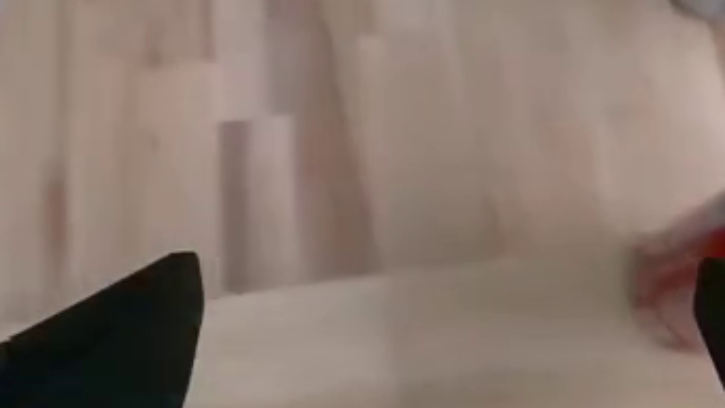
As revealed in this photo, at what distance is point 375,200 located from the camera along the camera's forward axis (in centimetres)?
40.1

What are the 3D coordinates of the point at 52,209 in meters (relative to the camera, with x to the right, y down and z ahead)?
(-0.179, 0.003, 0.409)

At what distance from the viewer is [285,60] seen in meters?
0.425

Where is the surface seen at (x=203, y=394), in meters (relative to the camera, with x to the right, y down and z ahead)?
(-0.075, 0.090, 0.336)

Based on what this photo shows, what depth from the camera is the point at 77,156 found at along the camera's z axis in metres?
0.416

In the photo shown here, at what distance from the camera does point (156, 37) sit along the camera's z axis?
0.433 metres

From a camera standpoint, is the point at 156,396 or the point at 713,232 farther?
the point at 713,232

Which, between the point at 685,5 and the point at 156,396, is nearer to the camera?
the point at 156,396

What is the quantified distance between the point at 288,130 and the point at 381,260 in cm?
9.6

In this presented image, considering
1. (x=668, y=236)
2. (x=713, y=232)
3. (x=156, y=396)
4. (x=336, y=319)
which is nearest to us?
(x=156, y=396)

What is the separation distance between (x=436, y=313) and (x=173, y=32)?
242mm

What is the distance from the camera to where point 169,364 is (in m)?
0.095

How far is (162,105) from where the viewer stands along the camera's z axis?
0.422 meters

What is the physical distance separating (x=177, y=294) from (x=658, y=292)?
25.7 cm

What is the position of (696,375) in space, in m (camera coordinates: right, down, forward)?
(0.160, 0.082, 0.326)

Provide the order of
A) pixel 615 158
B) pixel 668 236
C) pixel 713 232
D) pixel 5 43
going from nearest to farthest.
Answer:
pixel 713 232, pixel 668 236, pixel 615 158, pixel 5 43

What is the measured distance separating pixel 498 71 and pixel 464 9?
0.154 ft

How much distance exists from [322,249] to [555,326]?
0.446 feet

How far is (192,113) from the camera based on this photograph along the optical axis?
1.376 feet

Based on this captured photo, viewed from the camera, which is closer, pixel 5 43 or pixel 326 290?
pixel 326 290

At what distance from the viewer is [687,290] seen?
10.60 inches

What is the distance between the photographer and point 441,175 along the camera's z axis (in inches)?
15.85
